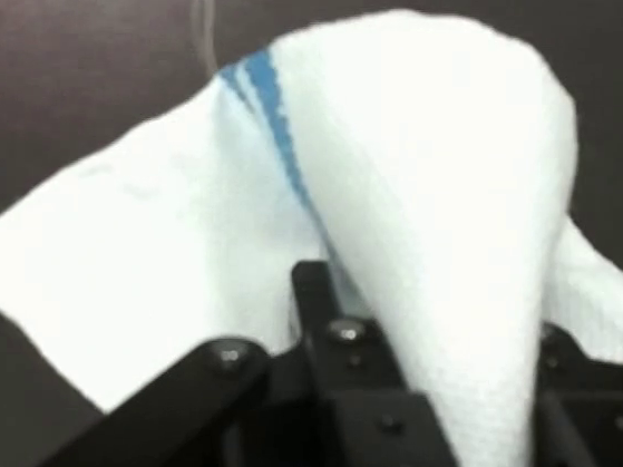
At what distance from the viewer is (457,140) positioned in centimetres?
13.7

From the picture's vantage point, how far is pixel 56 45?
0.180m

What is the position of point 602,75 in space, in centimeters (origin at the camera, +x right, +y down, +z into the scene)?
(6.4, -3.5, 18.5)

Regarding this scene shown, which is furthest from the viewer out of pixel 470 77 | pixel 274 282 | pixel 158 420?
pixel 274 282

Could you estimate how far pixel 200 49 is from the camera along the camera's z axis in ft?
0.595

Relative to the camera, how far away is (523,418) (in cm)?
11.5

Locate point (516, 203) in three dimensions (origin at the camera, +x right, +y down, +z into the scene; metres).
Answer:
(0.032, -0.005, 0.134)

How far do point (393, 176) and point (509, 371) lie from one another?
0.118ft

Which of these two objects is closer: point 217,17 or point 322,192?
point 322,192

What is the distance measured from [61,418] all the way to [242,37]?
10.1 cm

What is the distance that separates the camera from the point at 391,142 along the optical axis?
137 millimetres

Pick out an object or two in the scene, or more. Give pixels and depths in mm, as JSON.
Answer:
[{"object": "pan", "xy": [27, 25], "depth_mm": 179}]

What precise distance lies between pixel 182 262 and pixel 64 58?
5.4 cm

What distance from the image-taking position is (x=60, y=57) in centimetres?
18.1

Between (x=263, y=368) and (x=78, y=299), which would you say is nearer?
(x=263, y=368)

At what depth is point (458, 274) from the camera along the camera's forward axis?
128 millimetres

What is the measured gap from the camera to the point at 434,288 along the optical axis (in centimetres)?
12.7

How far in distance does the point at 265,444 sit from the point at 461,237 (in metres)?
0.044
